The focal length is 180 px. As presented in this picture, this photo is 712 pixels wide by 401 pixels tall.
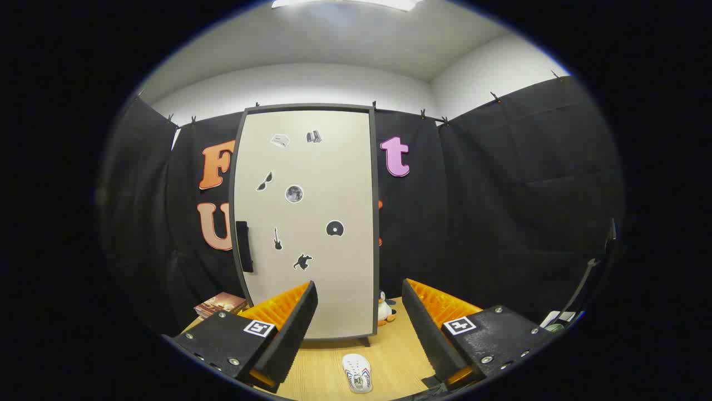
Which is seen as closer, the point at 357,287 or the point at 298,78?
the point at 357,287

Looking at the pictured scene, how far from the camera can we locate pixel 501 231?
68.6cm

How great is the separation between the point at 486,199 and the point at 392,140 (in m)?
0.66

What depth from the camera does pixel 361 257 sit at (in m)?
0.46

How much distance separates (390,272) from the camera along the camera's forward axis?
975 millimetres

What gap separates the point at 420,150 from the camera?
3.453 feet

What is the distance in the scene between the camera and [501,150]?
0.68 meters

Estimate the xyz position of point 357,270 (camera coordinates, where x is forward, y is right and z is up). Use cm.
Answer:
(45.8, -1.0, -19.0)

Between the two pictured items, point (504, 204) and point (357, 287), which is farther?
point (504, 204)

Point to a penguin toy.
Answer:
(385, 309)

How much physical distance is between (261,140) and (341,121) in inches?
8.98

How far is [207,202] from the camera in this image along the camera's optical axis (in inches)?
31.09

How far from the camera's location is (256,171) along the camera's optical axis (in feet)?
1.31

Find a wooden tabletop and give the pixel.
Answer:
(400,351)

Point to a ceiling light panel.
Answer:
(399, 3)

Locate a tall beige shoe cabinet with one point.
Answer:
(308, 223)

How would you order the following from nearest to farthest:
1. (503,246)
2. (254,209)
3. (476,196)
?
(254,209)
(503,246)
(476,196)

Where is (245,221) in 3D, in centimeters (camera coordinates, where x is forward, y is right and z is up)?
(38.5, -28.6, -3.8)

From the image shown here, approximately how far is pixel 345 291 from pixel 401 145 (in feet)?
3.11

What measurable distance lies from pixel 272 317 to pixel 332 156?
1.418ft

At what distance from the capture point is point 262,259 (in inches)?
15.72
